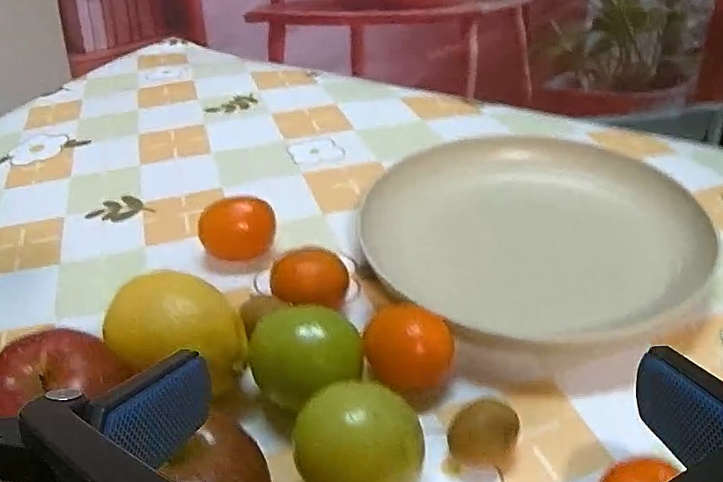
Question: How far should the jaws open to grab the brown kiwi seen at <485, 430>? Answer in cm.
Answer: Approximately 2.7 centimetres.

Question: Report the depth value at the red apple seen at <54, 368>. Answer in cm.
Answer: Approximately 20.7 centimetres.

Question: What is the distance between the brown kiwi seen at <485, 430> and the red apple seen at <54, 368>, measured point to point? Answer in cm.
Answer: Approximately 16.1 centimetres.

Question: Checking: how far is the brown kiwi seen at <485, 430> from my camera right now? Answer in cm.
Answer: Approximately 23.3 centimetres.

